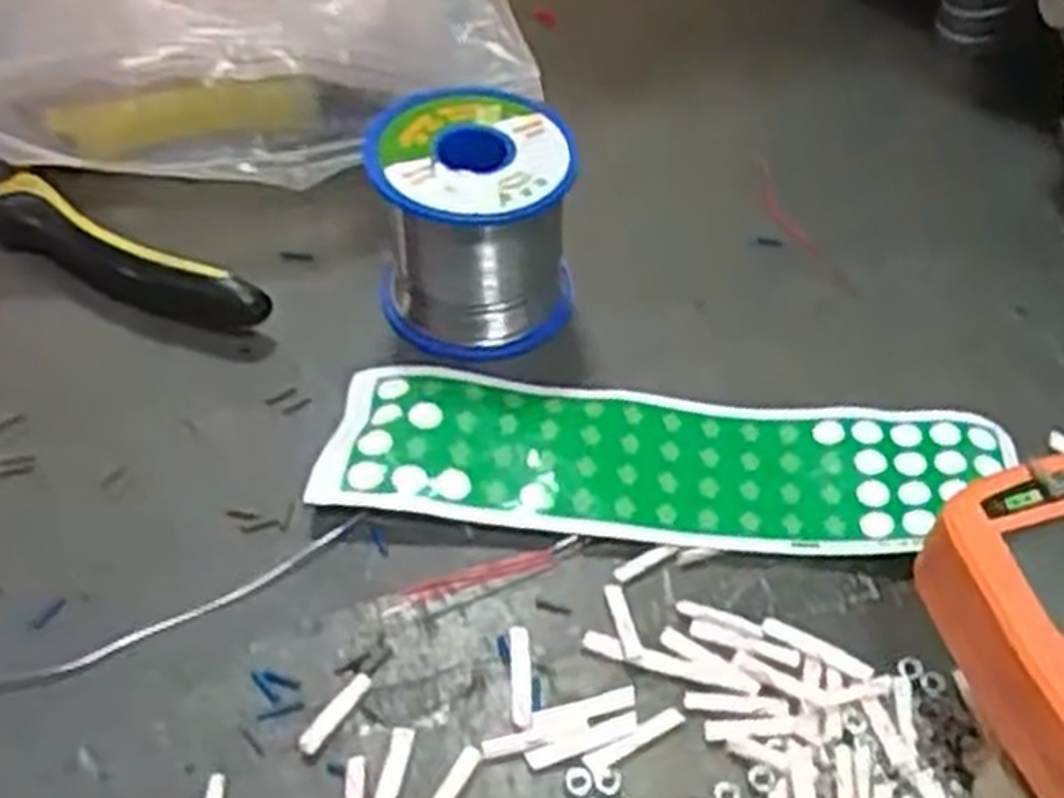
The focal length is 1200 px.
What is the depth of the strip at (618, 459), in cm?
38.2
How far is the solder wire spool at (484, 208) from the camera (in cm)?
40.3
